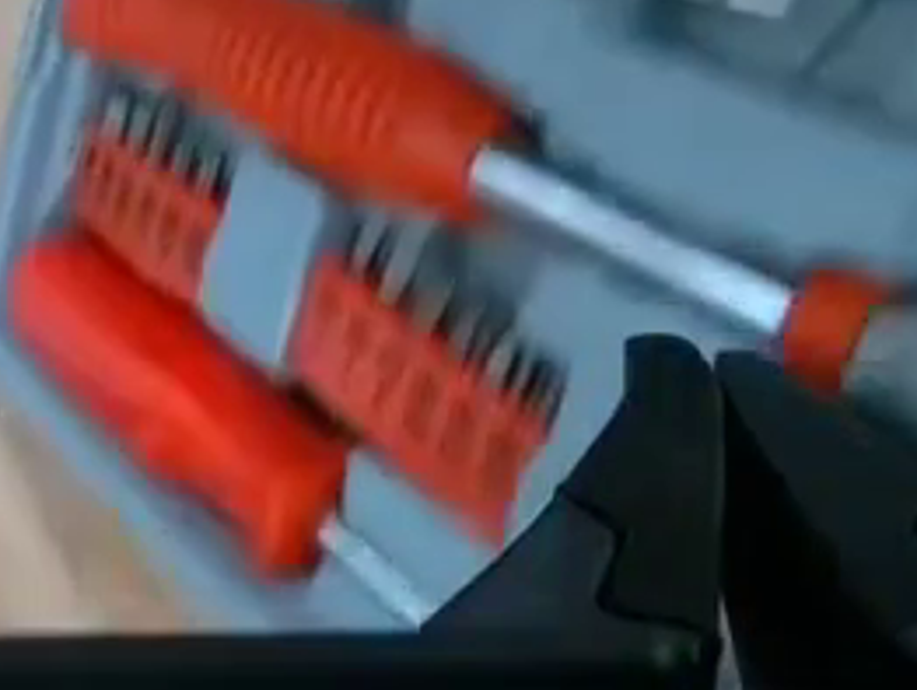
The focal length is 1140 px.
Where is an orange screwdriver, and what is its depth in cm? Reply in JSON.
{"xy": [208, 422], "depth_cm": 16.3}
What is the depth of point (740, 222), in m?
0.122
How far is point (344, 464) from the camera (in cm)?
15.6
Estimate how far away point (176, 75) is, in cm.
17.5
